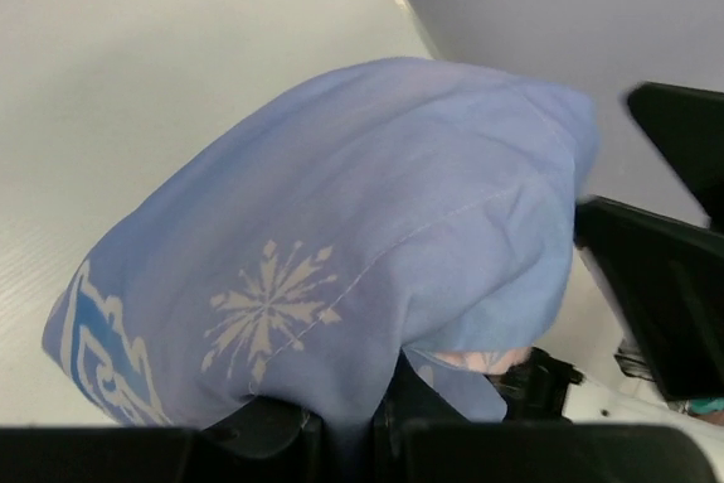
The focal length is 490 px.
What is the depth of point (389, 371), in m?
0.09
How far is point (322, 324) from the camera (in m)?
0.10
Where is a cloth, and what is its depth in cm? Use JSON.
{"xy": [383, 212], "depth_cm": 11.1}
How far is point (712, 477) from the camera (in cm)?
3.2
